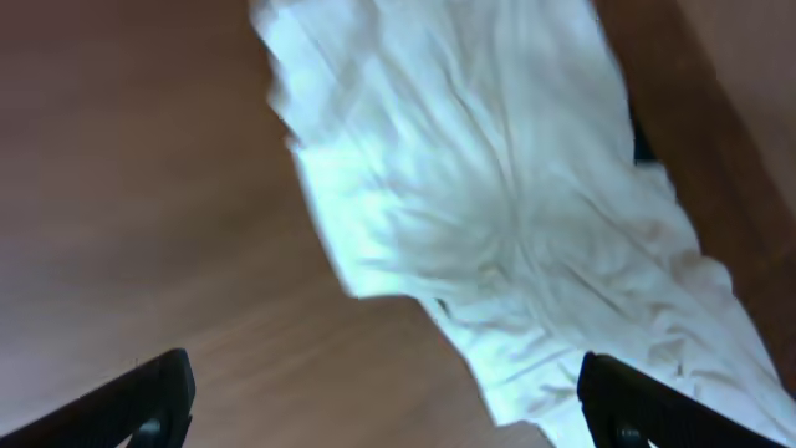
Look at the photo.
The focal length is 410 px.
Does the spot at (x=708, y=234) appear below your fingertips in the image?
no

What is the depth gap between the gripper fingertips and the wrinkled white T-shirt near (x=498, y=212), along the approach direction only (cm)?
13.2 cm

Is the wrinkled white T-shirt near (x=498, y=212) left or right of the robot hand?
right

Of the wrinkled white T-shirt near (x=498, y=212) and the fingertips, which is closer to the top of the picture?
the wrinkled white T-shirt near (x=498, y=212)

